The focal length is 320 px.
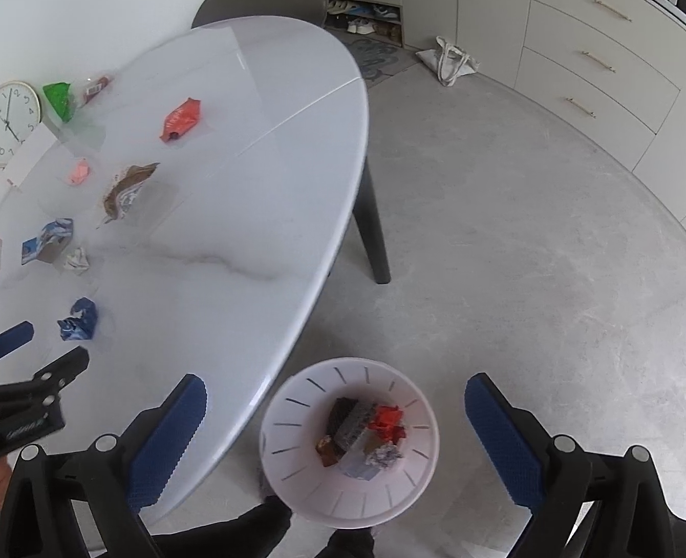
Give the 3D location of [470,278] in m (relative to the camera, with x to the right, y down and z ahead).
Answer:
(0.428, -0.004, 1.005)

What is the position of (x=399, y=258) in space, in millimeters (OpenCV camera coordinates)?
(191, -70, 1068)

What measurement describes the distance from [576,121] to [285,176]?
1.707 m

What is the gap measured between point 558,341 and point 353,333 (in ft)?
2.307

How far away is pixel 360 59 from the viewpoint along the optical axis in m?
1.663

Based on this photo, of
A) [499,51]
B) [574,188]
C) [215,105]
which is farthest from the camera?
[499,51]

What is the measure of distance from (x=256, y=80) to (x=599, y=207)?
1421 mm

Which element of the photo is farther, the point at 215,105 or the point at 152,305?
the point at 215,105

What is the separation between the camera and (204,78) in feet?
1.424

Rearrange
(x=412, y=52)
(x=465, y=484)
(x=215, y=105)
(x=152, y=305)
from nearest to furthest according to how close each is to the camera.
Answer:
(x=152, y=305)
(x=215, y=105)
(x=465, y=484)
(x=412, y=52)

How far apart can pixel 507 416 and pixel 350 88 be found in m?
0.388

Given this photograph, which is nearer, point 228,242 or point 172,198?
point 228,242

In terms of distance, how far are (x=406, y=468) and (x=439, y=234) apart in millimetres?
825

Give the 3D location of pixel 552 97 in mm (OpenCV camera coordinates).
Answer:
(1100, -955, 1178)

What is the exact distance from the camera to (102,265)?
0.966 feet

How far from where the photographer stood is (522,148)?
1204 mm

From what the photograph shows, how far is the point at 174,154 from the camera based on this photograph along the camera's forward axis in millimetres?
349

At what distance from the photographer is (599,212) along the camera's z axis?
1.025 m

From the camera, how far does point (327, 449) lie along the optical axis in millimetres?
556

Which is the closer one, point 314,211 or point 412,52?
point 314,211

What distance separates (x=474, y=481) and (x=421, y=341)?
1.585 ft

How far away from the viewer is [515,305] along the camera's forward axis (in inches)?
37.19

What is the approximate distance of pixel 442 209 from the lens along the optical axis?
1.126 metres
